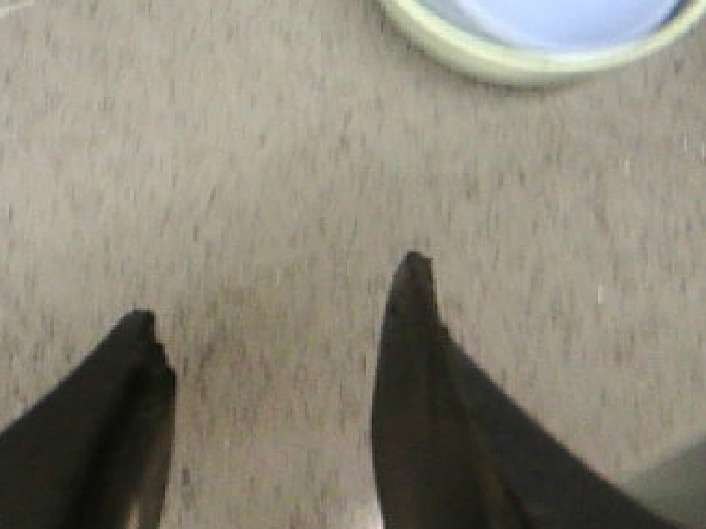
Looking at this photo, what's the depth of the surface at (550, 409) in inches? No need to be exact. Leave out the unit.
13
Measure the surface at (205, 219) to the surface at (550, 409), straight line. Measure in inches. No need to be exact. Leave out the unit.
5
Has the surface at (140, 292) got more than 16 in of space between it and the camera?
no
